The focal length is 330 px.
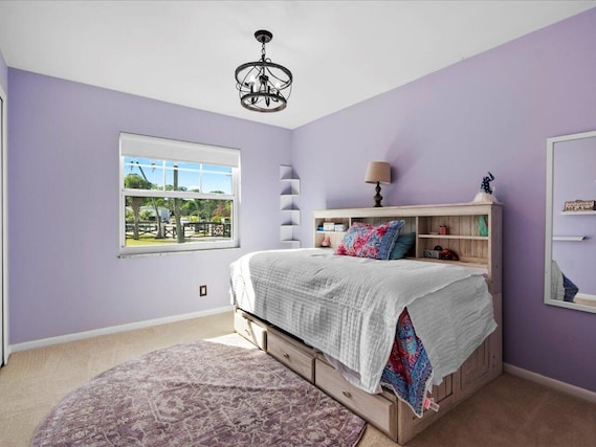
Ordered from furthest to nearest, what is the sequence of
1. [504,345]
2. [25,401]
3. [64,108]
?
[64,108] → [504,345] → [25,401]

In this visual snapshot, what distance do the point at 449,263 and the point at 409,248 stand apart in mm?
393

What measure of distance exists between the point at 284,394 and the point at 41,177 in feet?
9.16

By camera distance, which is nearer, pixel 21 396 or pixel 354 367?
pixel 354 367

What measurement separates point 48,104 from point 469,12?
3461 millimetres

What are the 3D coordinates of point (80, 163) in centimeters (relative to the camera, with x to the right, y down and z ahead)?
(-207, -57, 311)

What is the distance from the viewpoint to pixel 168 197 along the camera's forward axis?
3723mm

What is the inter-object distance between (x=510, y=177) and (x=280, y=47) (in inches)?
77.9

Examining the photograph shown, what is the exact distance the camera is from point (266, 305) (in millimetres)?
2592

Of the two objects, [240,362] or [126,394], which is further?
[240,362]

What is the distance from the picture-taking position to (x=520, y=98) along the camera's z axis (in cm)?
236

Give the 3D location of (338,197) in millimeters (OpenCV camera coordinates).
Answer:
(492, -315, 3937)

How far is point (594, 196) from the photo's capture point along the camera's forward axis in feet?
6.74

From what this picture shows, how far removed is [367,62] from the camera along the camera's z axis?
107 inches

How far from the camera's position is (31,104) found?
2.88 m

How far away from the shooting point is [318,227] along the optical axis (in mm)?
3992

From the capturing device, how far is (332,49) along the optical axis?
99.1 inches

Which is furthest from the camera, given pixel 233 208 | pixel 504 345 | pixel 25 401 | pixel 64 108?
pixel 233 208

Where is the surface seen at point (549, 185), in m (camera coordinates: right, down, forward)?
(1.70, -0.26, 2.21)

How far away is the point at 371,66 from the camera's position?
280 centimetres

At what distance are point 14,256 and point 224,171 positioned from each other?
2.24m

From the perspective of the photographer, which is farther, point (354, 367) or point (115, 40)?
point (115, 40)

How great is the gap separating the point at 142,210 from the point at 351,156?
2406 millimetres
